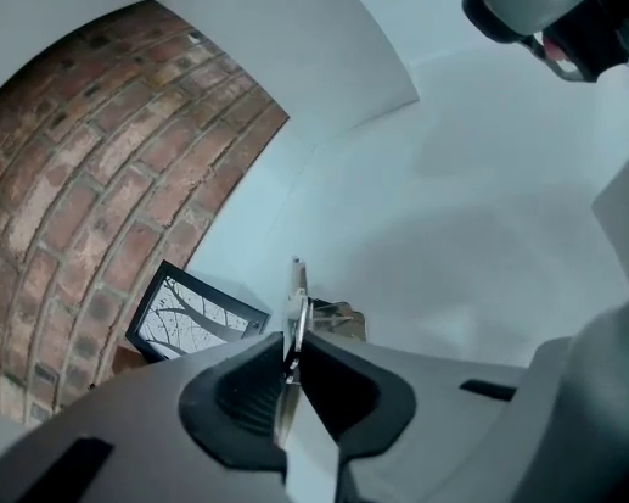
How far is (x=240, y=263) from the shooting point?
0.255 metres

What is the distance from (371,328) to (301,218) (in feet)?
0.570

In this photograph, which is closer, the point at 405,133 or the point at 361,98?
the point at 405,133

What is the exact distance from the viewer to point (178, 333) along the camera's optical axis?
160 mm

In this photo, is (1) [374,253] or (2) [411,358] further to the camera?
(1) [374,253]

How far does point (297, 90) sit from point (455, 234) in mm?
338

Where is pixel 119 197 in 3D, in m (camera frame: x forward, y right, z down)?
(0.178, -0.288, -0.079)

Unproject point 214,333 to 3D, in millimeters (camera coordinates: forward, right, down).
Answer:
(165, -101, 86)

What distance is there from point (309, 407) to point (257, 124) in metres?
0.490

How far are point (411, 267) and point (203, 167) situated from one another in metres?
0.348

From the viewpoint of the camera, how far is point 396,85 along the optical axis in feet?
0.705

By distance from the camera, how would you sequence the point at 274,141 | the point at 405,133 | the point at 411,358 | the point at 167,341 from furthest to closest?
1. the point at 274,141
2. the point at 405,133
3. the point at 167,341
4. the point at 411,358

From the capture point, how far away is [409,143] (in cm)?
19.8

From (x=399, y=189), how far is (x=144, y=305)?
318mm

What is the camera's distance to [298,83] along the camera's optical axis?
25.1cm

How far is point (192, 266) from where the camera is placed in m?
0.206

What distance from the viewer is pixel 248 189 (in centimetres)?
26.8

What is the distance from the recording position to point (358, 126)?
0.301 metres

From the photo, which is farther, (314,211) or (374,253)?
(314,211)

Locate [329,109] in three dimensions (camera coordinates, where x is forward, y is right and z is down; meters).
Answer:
(0.285, 0.034, -0.258)

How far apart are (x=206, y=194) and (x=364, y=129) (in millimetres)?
302

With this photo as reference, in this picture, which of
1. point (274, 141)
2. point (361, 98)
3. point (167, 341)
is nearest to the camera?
point (167, 341)

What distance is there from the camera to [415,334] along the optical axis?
0.351ft
